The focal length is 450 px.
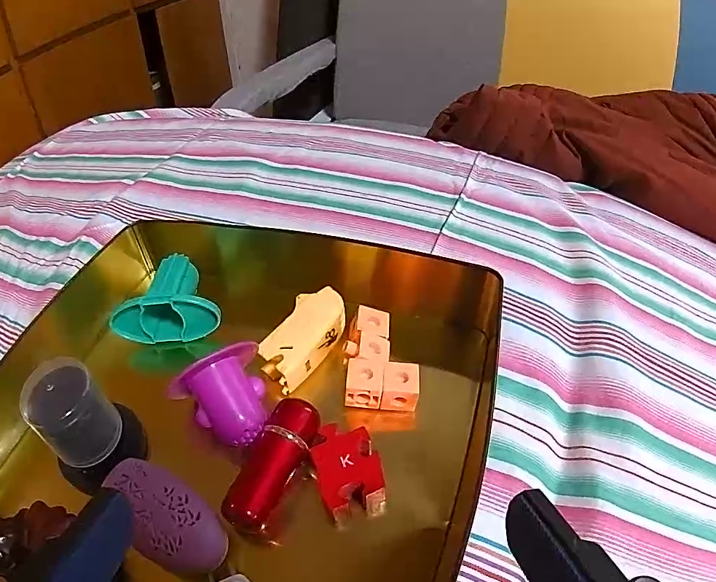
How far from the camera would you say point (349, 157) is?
46.0cm

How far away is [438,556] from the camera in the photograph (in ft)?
0.59

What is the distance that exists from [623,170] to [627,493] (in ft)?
1.18

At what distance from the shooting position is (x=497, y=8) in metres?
0.77

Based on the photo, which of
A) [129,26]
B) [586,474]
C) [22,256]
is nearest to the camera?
[586,474]

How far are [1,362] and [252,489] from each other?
0.18 m

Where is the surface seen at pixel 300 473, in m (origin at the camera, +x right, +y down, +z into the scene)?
(-0.029, 0.092, 0.212)

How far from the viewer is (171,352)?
276 mm

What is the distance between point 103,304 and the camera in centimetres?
29.4

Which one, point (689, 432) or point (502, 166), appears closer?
point (689, 432)

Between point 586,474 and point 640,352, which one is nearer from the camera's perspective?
point 586,474

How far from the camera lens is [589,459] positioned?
218mm

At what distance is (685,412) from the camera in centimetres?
23.7

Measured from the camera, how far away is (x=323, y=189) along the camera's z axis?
417 mm

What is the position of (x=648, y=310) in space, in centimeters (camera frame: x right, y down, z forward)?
(23.3, 0.7, 30.4)

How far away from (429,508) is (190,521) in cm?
11.4

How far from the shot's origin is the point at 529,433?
0.755 ft

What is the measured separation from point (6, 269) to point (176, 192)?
201mm

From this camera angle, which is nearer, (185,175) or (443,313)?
(443,313)

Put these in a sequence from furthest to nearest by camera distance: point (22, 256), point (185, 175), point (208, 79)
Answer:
point (208, 79) → point (185, 175) → point (22, 256)

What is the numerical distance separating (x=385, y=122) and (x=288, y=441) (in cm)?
93.5

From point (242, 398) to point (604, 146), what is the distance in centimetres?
45.6

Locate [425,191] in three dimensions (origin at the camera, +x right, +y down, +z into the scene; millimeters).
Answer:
(63, -94, 408)
